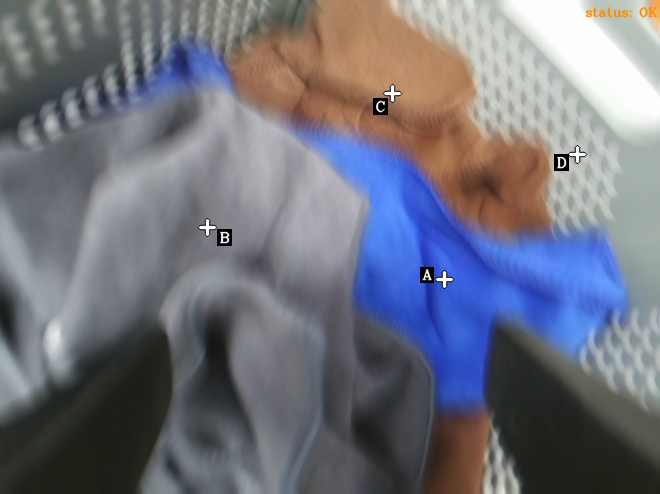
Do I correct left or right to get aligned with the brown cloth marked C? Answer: right
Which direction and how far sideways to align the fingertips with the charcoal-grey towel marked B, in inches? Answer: 2 in to the left
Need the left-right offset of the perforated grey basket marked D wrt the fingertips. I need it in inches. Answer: 5 in to the right
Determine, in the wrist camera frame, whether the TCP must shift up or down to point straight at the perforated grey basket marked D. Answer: up
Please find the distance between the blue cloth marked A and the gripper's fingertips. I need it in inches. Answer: 6 in
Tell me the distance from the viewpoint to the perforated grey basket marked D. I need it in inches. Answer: 10 in
